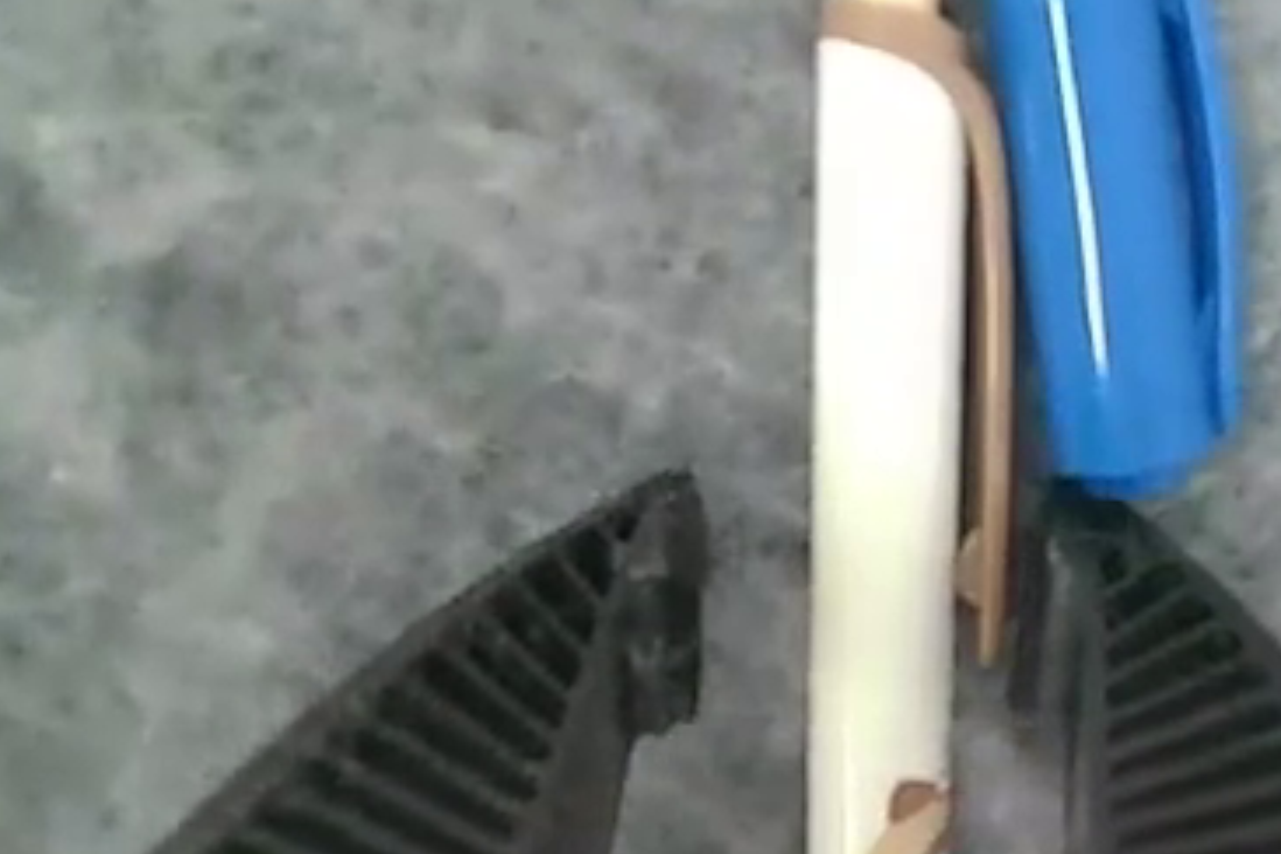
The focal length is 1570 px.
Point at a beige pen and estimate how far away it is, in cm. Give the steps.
Location: (873, 211)
Edges: (809, 478), (1008, 481)
Size in the image = sqrt((1008 - 809)^2 + (481 - 478)^2) = 199 px
True size: about 1.8 cm
Depth = focal length * true size / size in the image = 1570 * 1.8 / 199 = 14.2 cm
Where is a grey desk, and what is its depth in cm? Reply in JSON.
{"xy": [204, 211], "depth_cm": 14.9}
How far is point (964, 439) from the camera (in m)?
0.142
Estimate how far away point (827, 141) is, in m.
0.137
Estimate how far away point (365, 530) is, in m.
0.151
